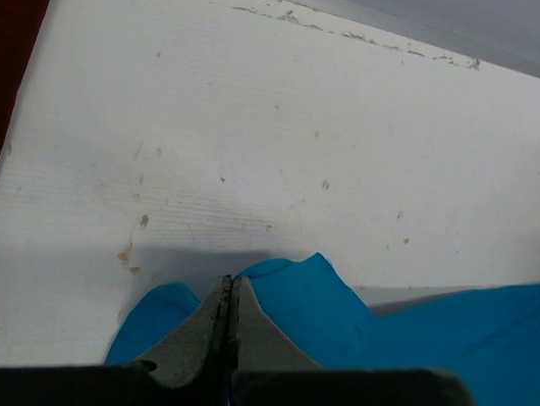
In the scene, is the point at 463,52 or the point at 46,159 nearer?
the point at 46,159

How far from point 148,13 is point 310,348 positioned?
0.297 m

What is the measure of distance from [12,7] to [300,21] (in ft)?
0.737

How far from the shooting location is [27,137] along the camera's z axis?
26.9 centimetres

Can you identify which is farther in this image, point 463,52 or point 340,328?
point 463,52

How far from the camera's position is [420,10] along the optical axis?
40.9cm

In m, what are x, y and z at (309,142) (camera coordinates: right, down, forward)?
(0.035, -0.054, 0.360)

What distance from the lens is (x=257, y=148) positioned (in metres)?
0.339

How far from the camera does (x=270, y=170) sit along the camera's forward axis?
1.127ft

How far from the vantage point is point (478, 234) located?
0.444 meters

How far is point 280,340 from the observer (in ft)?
0.280

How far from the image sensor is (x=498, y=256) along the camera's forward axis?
0.456 meters

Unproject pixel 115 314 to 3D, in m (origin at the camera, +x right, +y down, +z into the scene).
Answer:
(-0.115, 0.083, 0.287)

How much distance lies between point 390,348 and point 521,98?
33.7 cm

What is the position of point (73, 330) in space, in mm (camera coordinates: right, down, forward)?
(-140, 91, 275)

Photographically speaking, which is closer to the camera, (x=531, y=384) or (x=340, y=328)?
(x=340, y=328)

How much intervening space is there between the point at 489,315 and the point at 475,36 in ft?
1.015

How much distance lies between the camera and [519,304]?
1.520 feet

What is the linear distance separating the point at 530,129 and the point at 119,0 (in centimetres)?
47.0

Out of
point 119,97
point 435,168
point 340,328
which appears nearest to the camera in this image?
point 119,97

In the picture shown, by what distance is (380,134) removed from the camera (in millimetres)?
393

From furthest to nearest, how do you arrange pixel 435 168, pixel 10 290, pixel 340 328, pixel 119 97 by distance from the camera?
pixel 435 168 > pixel 340 328 > pixel 119 97 > pixel 10 290

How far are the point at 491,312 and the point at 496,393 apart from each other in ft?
0.283
